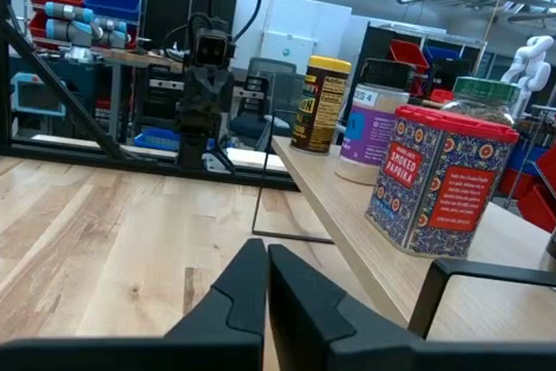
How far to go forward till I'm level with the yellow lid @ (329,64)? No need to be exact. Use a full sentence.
Along the tool axis, the yellow lid @ (329,64) sits beyond the tool tip by 0.35 meters.
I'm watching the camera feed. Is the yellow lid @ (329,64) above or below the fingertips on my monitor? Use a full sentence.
In the picture, the yellow lid @ (329,64) is above the fingertips.
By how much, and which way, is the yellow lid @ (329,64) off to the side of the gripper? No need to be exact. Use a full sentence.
The side-to-side move that centers the gripper on the yellow lid @ (329,64) is 0.10 meters to the right.
